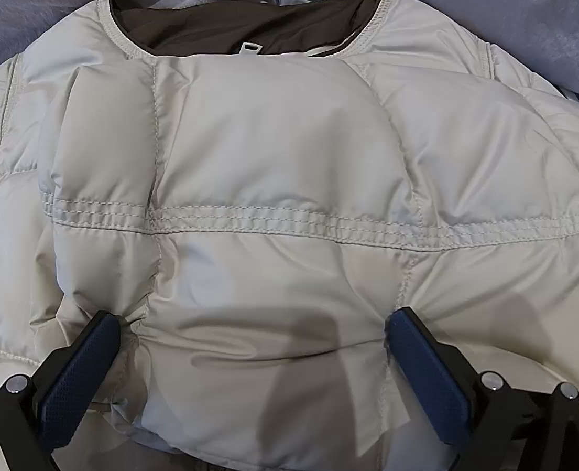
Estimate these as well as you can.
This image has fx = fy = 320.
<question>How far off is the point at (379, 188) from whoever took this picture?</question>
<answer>10.5 cm</answer>
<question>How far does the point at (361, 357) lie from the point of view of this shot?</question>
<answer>9.7 cm</answer>
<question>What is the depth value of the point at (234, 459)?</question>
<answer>7.9 cm</answer>
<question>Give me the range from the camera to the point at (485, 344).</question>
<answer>10.2 cm</answer>
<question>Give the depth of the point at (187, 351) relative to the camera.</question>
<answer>9.1 cm</answer>
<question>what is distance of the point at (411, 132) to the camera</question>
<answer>11.8 cm</answer>
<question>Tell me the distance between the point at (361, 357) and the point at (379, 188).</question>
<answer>5.6 cm</answer>
